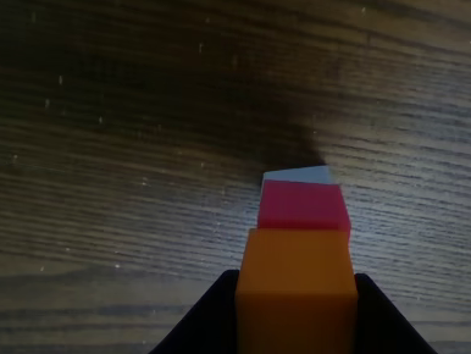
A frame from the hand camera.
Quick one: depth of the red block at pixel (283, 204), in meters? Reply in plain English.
0.114 m.

